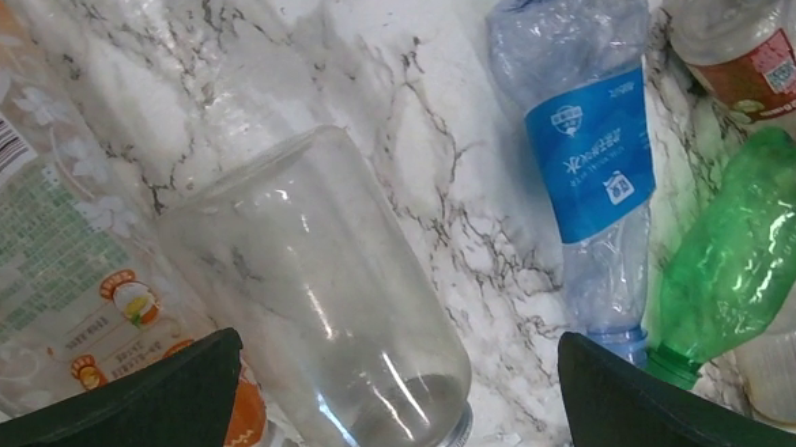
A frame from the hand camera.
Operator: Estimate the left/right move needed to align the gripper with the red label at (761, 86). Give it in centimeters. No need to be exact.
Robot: 18 centimeters to the right
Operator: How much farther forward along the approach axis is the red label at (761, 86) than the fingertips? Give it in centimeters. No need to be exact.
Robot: about 17 centimeters
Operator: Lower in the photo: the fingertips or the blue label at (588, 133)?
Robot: the fingertips
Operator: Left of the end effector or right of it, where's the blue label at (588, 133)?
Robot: right
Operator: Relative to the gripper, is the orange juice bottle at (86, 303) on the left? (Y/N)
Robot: Y
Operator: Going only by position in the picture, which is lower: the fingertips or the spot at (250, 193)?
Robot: the fingertips
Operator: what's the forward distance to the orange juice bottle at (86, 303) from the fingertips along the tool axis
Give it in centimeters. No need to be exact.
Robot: about 1 centimeter
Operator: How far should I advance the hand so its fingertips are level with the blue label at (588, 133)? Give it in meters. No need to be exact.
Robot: about 0.11 meters
